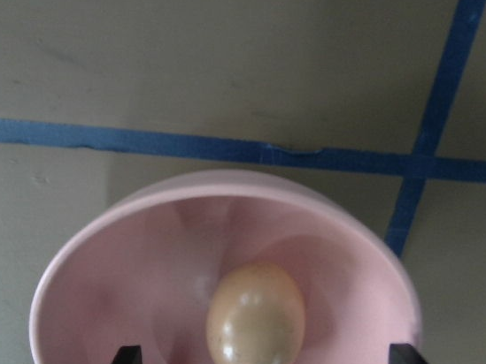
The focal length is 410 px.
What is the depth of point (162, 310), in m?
0.190
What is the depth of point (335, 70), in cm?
15.1
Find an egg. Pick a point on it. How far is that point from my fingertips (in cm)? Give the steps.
Where the fingertips would meet: pixel (262, 354), depth ≈ 16.0 cm
Egg: pixel (257, 310), depth ≈ 16.8 cm
Ahead = object depth − fingertip depth = 16.8 − 16.0 = 0.8 cm
Right of the fingertips ≈ -0.2 cm
Down from the fingertips ≈ -1.5 cm
Total distance = √(ahead² + right² + down²) = √(0.8² + (-0.2)² + (-1.5)²) = 1.7 cm
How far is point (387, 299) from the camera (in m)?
0.143
